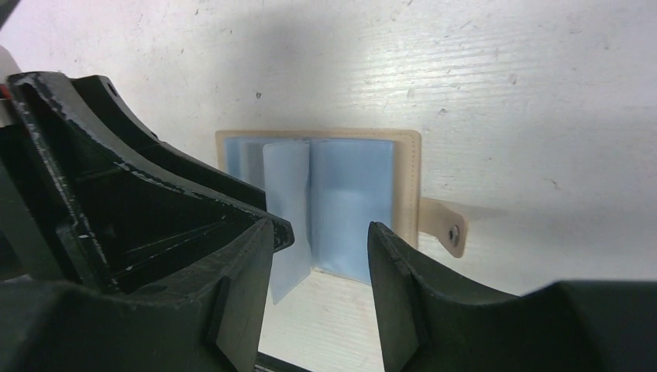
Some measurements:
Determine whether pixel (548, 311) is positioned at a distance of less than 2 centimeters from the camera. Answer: no
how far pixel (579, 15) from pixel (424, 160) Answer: 10 centimeters
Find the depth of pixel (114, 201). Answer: 13 centimeters
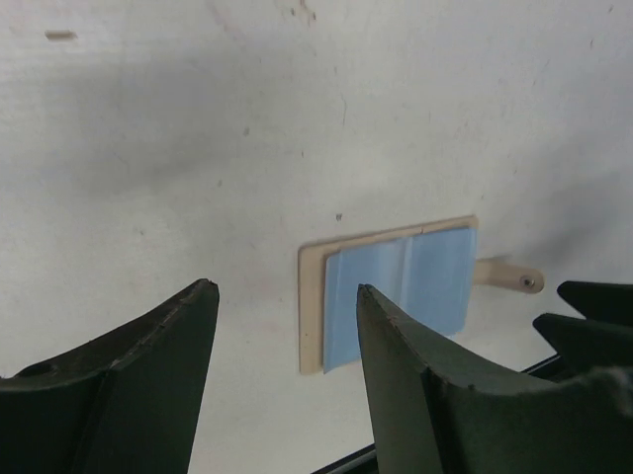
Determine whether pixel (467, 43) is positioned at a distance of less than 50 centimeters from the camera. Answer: yes
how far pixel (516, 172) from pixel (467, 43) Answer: 12 centimeters
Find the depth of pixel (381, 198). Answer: 31 centimeters
